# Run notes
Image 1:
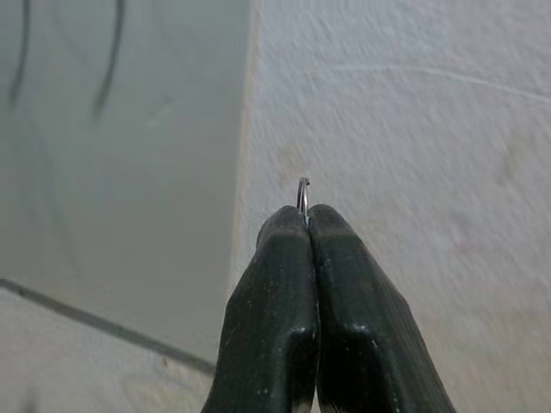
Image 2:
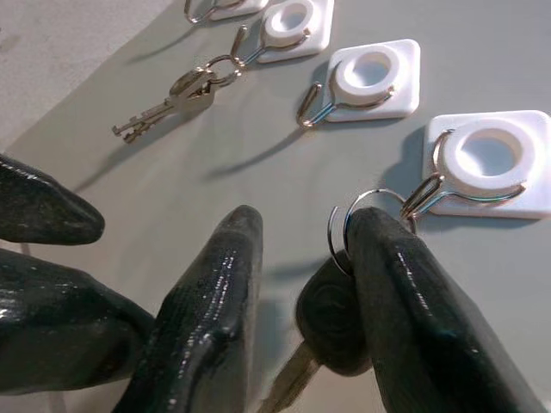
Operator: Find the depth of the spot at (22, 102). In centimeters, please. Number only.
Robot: 29.2
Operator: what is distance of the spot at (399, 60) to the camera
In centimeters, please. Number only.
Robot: 14.8
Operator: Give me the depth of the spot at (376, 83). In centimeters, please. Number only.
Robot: 15.3
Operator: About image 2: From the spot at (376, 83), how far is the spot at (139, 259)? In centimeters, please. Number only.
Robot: 13.8
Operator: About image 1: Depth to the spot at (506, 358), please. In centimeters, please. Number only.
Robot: 12.4
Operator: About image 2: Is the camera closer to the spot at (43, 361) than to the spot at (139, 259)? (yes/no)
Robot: Yes
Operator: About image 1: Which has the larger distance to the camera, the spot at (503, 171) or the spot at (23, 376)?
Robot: spot at (23, 376)
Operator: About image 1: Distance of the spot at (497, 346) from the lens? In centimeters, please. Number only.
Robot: 12.4
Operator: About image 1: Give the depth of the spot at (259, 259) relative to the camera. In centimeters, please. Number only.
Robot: 6.9
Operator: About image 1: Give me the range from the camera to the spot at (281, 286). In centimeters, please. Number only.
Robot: 6.2
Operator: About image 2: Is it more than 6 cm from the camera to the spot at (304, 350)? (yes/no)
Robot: Yes
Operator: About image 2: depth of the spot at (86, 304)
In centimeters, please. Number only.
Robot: 7.9
